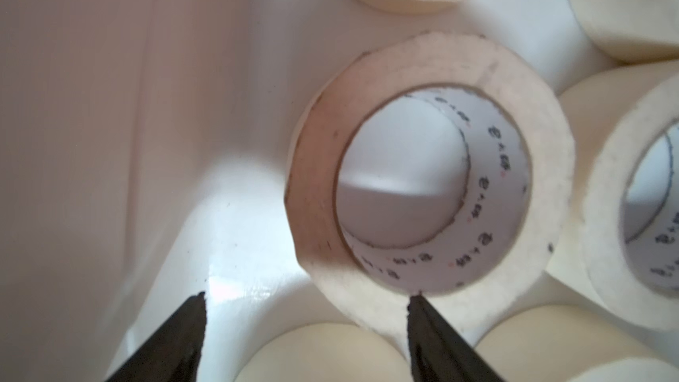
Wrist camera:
- If you cut out the art tape roll at pixel (615, 259) and the far-corner roll at pixel (480, 262) and pasted them in a row keeping their left-to-right order, which would be leftmost, the far-corner roll at pixel (480, 262) or the art tape roll at pixel (615, 259)?
- the far-corner roll
- If a right-to-left scan line sweeps across the photo, does it pass the gripper after or before the far-corner roll at pixel (480, 262)?
- after
- If a wipe transition reveals the image starting from the right edge, is the gripper revealed before or after the art tape roll at pixel (615, 259)?
- after
